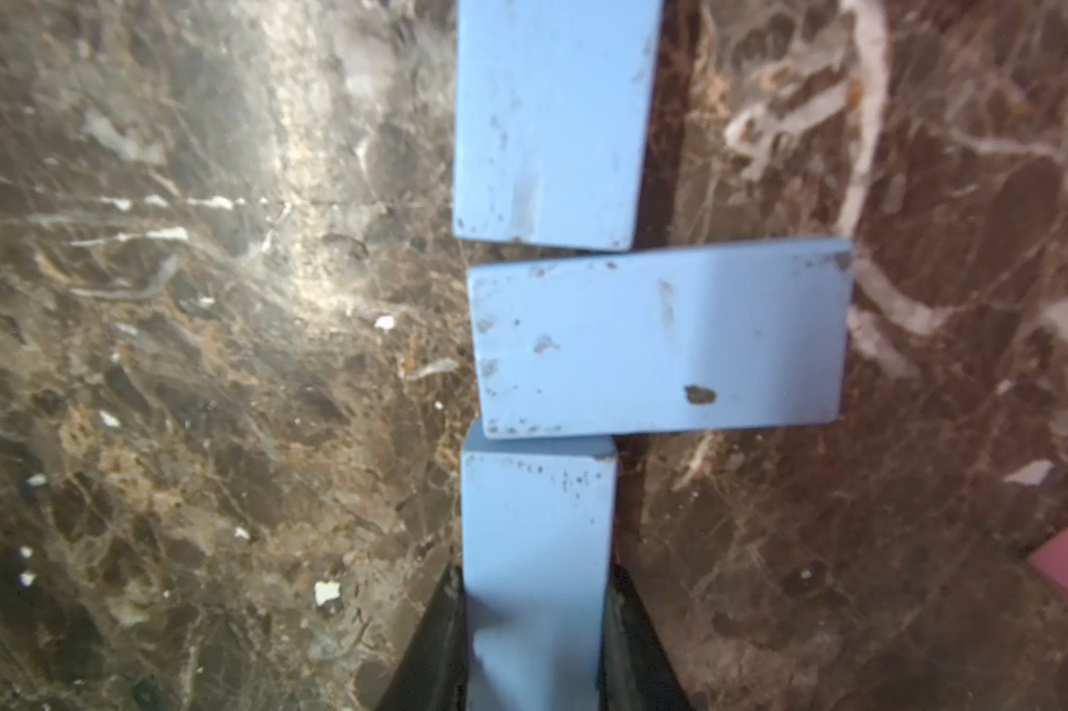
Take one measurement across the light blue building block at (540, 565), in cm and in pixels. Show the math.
Real size ≈ 2.8 cm
Opposite edges: (463, 565), (608, 565)
Apparent size = 608 − 463 = 145 px
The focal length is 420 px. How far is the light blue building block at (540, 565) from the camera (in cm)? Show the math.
Depth = focal length × real size ÷ apparent size = 420 × 2.8 ÷ 145 = 8.1 cm
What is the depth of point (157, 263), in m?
0.085
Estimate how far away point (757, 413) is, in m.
0.071
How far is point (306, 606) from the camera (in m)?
0.104
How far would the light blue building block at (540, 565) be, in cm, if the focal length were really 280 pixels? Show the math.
Depth = focal length × real size ÷ apparent size = 280 × 2.8 ÷ 145 = 5.4 cm
